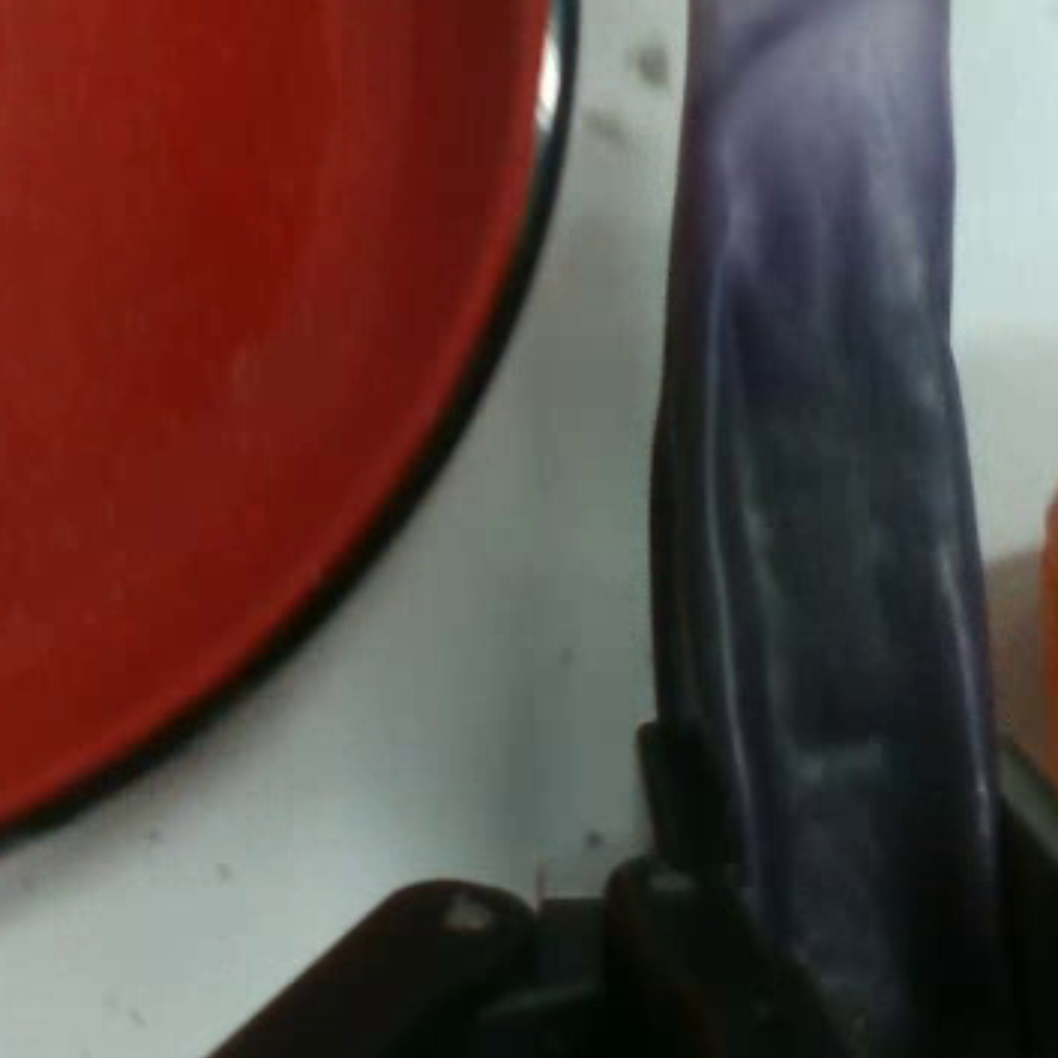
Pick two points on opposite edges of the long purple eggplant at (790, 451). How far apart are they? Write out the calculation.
Real size: about 2.9 cm
Edge pixels: (655, 461), (966, 439)
Size in pixels = sqrt((966 - 655)^2 + (461 - 439)^2) = 312 px
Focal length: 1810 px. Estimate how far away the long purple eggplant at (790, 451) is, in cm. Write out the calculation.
Depth = focal length * real size / size in pixels = 1810 * 2.9 / 312 = 16.8 cm
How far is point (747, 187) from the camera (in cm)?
16.8
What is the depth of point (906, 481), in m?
0.165
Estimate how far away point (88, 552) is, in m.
0.256
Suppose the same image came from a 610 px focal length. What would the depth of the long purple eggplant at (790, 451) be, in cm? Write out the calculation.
Depth = focal length * real size / size in pixels = 610 * 2.9 / 312 = 5.7 cm
